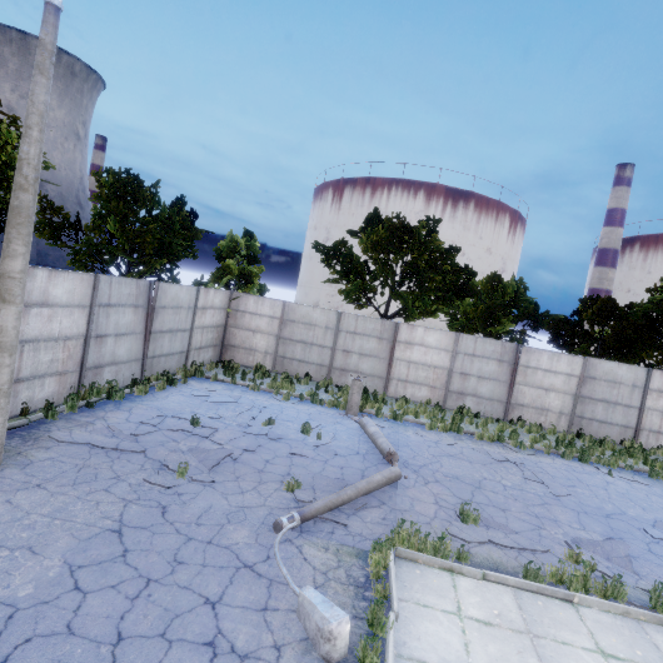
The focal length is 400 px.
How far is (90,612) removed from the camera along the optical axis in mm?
5159

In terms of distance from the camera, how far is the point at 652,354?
20699 mm

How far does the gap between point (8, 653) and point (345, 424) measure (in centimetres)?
1046

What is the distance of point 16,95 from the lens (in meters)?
80.2

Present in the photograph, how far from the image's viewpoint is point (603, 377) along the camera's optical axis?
17924mm

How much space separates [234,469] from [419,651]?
5468 mm

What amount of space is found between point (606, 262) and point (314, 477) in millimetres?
81345

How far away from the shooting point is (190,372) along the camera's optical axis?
1707 cm

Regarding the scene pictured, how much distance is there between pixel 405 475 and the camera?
10363 millimetres

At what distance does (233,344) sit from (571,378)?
54.1 ft

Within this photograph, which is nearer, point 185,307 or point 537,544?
point 537,544

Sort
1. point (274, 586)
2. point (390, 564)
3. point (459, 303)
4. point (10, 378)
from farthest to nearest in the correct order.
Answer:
point (459, 303) > point (10, 378) > point (390, 564) > point (274, 586)

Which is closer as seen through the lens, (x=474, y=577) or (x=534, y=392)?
(x=474, y=577)

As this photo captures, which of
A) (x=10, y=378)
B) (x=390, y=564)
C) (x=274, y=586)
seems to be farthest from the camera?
(x=10, y=378)

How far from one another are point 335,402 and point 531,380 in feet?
31.0

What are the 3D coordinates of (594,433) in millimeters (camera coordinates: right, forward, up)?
(12269, 18113, -4737)

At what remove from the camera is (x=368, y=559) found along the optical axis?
6.65 metres

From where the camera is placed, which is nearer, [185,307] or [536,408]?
[185,307]

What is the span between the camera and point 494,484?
11.0 metres

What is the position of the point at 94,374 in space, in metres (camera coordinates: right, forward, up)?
(-7.21, 12.73, -1.31)

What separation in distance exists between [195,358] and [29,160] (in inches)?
473

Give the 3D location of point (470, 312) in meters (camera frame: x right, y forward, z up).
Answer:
(8.71, 24.37, 1.20)

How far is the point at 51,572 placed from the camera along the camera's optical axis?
5.69m
